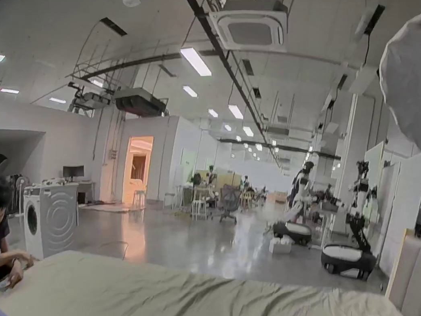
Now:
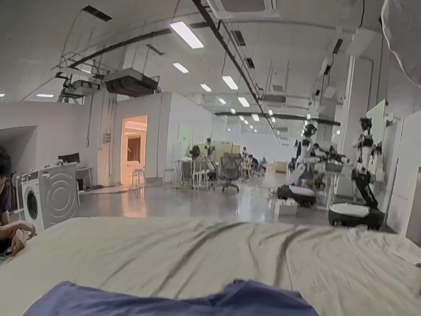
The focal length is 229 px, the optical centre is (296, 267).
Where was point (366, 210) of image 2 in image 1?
[358, 254]
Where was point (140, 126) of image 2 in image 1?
[146, 145]
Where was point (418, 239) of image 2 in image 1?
[400, 304]
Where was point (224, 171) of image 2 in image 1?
[223, 202]
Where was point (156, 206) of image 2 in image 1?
[155, 232]
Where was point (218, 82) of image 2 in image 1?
[225, 109]
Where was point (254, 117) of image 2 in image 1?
[258, 146]
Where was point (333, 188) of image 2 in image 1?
[329, 225]
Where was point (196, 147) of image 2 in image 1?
[198, 175]
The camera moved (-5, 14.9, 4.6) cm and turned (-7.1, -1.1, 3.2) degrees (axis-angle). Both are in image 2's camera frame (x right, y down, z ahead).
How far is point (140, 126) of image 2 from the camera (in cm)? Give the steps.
Same point in image 1: (146, 145)
Lens distortion: too large to triangulate
Estimated depth ≈ 519.4 cm
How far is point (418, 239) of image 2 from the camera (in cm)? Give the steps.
Same point in image 1: (400, 304)
Lens distortion: too large to triangulate
Estimated depth ≈ 97.3 cm
